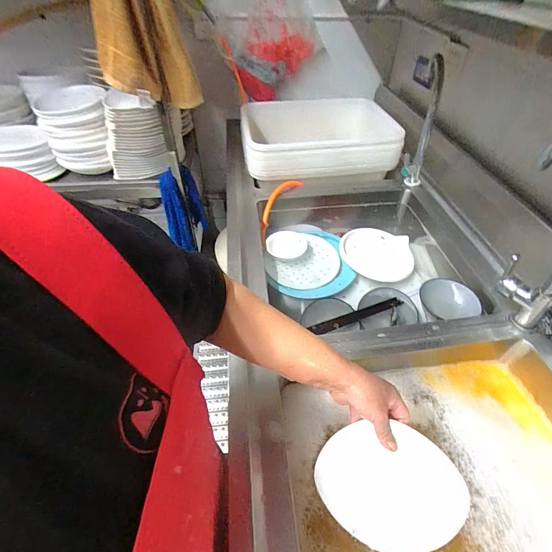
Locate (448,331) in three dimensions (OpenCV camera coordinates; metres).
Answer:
(0.352, 0.113, 0.614)

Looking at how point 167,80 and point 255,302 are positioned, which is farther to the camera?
point 167,80

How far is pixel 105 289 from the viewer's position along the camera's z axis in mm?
224

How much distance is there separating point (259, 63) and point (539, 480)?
146.1cm

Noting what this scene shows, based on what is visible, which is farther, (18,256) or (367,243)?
(367,243)

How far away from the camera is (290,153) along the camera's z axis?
96.6 centimetres

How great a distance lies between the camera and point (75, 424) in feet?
0.624

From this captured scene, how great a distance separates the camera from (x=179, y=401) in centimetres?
27.1

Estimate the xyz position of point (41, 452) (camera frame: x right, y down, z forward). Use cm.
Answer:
(-12.5, 9.5, 16.9)

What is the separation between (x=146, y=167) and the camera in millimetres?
1025

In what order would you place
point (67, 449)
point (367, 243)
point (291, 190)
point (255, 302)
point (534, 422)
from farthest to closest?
point (291, 190) > point (367, 243) > point (534, 422) > point (255, 302) > point (67, 449)

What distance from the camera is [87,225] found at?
22.2cm

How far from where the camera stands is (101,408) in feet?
0.679

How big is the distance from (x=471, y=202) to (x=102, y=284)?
46.34 inches

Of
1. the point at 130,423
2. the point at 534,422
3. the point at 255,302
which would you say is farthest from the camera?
the point at 534,422

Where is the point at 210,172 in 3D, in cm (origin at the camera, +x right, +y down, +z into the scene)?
(-32.8, -52.5, 157.2)

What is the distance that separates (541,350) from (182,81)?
111.6 cm

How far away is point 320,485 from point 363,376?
7.58 inches

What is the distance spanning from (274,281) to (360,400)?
44.1 cm

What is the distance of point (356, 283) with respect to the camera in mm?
789

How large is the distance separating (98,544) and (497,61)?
1116mm

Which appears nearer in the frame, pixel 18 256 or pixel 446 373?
pixel 18 256

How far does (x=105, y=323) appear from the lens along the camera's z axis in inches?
8.77
